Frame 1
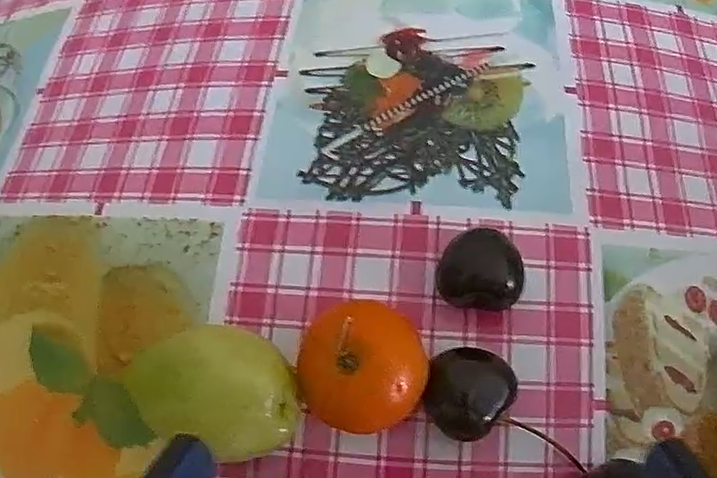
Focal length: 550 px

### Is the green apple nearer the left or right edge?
Left

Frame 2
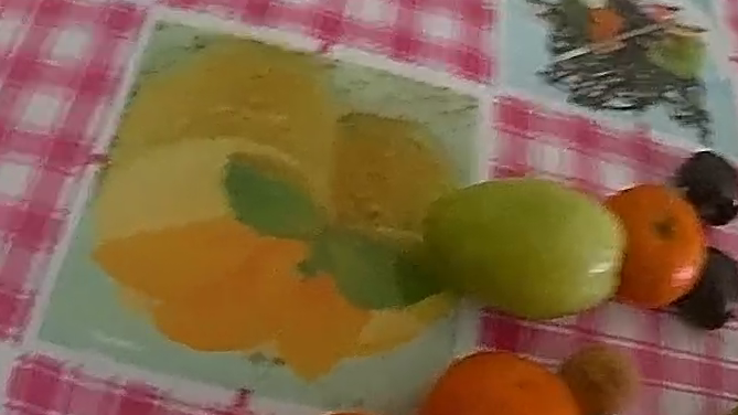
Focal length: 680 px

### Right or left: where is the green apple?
Right

